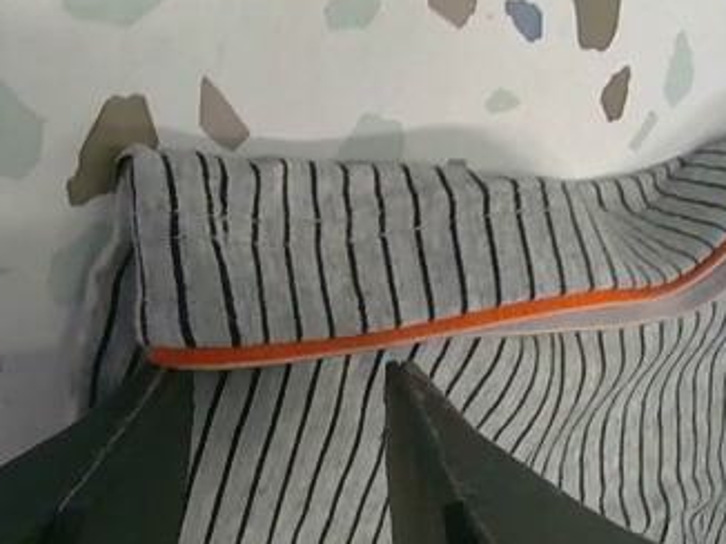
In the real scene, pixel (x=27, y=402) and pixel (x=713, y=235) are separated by 0.153 meters, point to point.
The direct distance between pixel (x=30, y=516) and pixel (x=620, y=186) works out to 0.162 meters.
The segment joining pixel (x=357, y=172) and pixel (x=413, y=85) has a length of 0.021 meters.
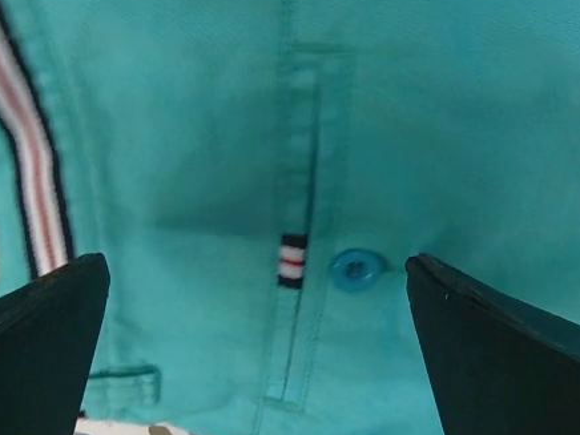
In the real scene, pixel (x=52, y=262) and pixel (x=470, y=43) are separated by 0.138 meters, point to point.
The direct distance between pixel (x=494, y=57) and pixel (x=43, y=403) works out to 0.122 meters.
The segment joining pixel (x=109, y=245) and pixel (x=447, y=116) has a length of 0.105 meters.
